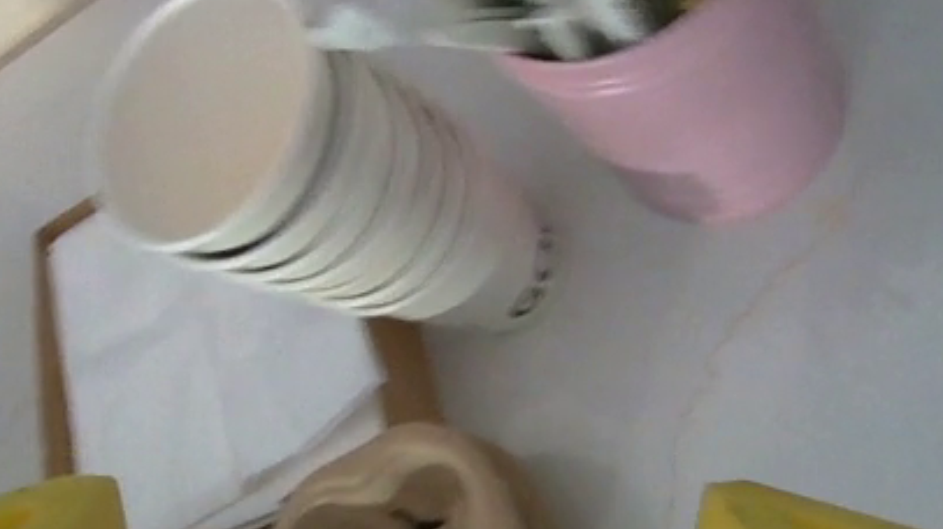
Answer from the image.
Exchanging the pink cup at (718,114) with the top cup at (212,114), does the pink cup at (718,114) travel toward the image's left or right side?
[a] right
[b] left
b
In the camera image, which one lacks the other on its left side: the top cup at (212,114) or the pink cup at (718,114)?
[a] the pink cup
[b] the top cup
b
